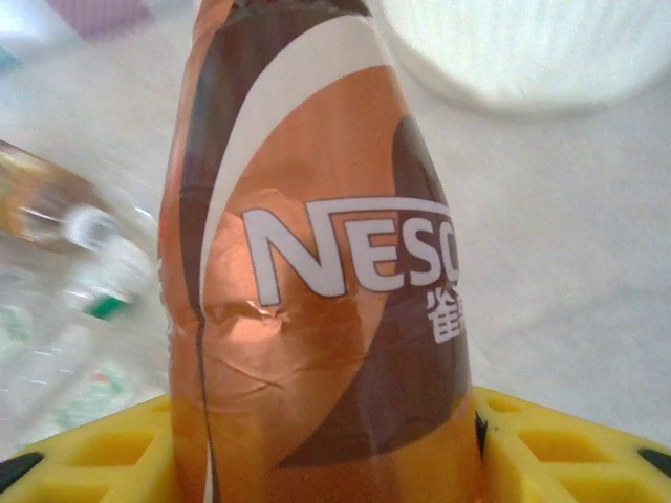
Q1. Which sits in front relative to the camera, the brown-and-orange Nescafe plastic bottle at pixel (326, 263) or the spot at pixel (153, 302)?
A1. The brown-and-orange Nescafe plastic bottle at pixel (326, 263)

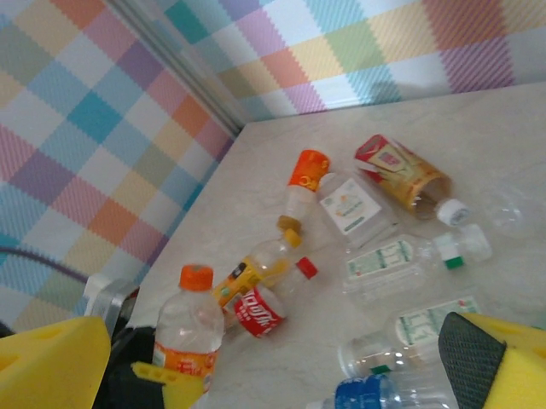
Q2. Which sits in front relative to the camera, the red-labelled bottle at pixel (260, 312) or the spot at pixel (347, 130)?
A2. The red-labelled bottle at pixel (260, 312)

